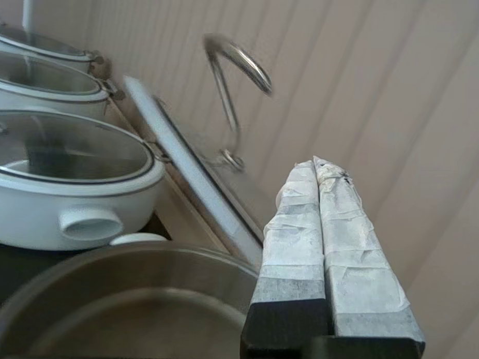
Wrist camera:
> The pot seen at (144,300) is where the lid has to end up. Which way does it move, left or right?
Right.
> does moving the lid to the pot seen at (144,300) mean bringing it closer to the camera or farther from the camera?
Closer.
> In the image, to move the pot seen at (144,300) to the lid, is the direction down or up?
Up.
